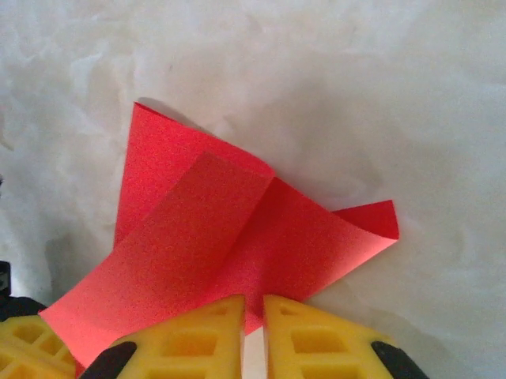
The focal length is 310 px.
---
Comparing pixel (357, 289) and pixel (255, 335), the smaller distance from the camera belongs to pixel (357, 289).
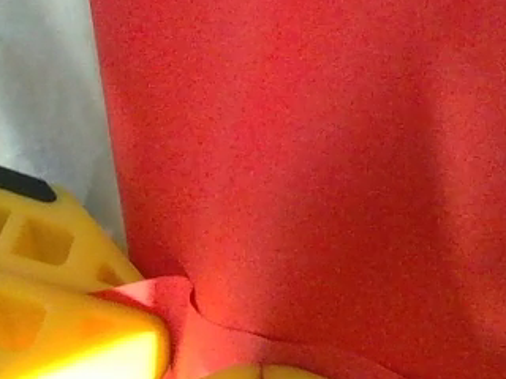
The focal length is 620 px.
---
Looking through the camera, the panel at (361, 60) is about 7.0 cm away.
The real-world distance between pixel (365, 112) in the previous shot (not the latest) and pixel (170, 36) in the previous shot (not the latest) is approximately 6.3 cm.
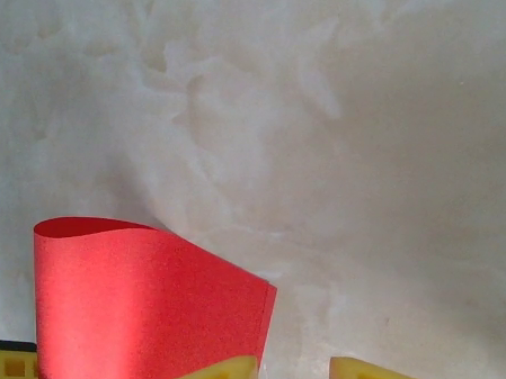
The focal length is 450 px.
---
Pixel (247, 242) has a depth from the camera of 14.0 cm.
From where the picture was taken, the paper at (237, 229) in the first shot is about 8.7 cm away.
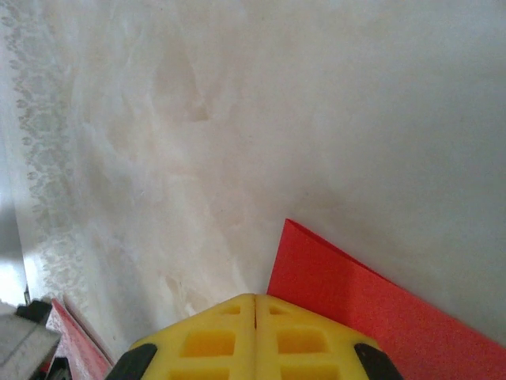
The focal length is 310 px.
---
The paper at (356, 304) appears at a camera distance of 7.0 cm.
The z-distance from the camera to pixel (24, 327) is 11.2 cm.
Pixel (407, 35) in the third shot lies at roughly 10.3 cm from the camera.
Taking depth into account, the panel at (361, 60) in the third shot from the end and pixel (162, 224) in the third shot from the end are 6.1 cm apart.
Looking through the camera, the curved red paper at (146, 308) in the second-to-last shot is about 16.8 cm away.
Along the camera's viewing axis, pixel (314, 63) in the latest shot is 6.9 cm out.
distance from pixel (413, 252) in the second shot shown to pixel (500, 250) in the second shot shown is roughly 1.1 cm
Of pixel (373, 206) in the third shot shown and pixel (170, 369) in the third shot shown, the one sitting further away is pixel (170, 369) in the third shot shown.
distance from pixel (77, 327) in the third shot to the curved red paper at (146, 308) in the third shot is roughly 2.4 cm
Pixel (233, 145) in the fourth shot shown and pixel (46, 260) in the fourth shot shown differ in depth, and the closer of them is pixel (233, 145) in the fourth shot shown.
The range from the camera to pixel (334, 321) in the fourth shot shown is 7.2 cm.
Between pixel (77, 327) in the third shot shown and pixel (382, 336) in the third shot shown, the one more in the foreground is pixel (382, 336) in the third shot shown.
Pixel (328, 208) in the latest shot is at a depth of 7.3 cm.
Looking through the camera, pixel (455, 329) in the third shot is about 10.0 cm away.
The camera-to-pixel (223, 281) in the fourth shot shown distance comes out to 10.8 cm.
